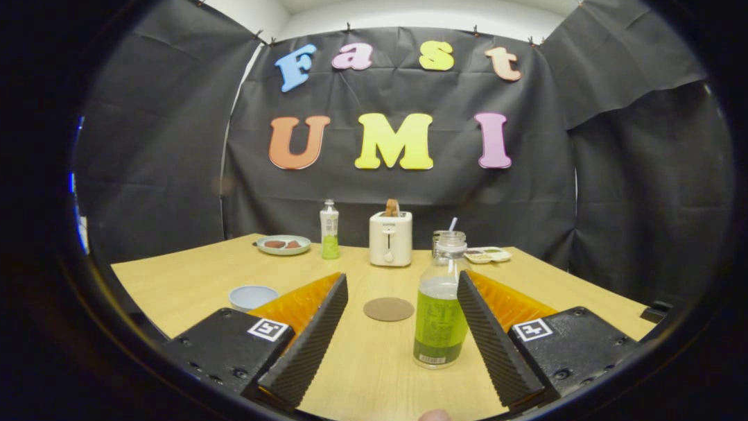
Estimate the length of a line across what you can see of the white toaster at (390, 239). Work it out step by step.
Physical size ≈ 12.3 cm
Endpoints: (369, 239), (411, 239)
Size in pixels = 411 - 369 = 42 px
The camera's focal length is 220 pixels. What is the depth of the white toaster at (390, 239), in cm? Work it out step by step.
Depth = focal length · physical size / size in pixels = 220 · 12.3 / 42 = 64.4 cm
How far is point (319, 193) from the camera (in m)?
0.930
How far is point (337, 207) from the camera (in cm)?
92.2
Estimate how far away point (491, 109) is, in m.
0.960
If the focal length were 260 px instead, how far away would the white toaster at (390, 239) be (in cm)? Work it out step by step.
Depth = focal length · physical size / size in pixels = 260 · 12.3 / 42 = 76.1 cm
